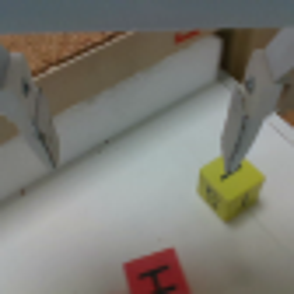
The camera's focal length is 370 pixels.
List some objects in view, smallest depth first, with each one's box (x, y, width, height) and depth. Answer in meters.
red letter block: [126, 248, 63, 46]; 0.233 m
yellow cube: [200, 158, 66, 62]; 0.262 m

